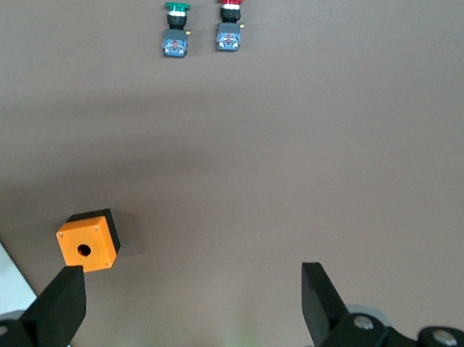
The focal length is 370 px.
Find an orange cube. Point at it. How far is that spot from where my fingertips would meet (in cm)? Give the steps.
Where the fingertips would meet: at (193, 270), depth ≈ 16.4 cm
Orange cube: at (88, 240), depth ≈ 58.7 cm
Forward = object depth - fingertip depth = 58.7 - 16.4 = 42.3 cm
Right of the fingertips ≈ -19.6 cm
Down from the fingertips ≈ 10.8 cm
Distance = √(forward² + right² + down²) = √(42.3² + (-19.6)² + 10.8²) = 47.9 cm
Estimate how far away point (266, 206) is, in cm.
64.1
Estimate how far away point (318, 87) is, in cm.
59.2
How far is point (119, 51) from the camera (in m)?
0.58
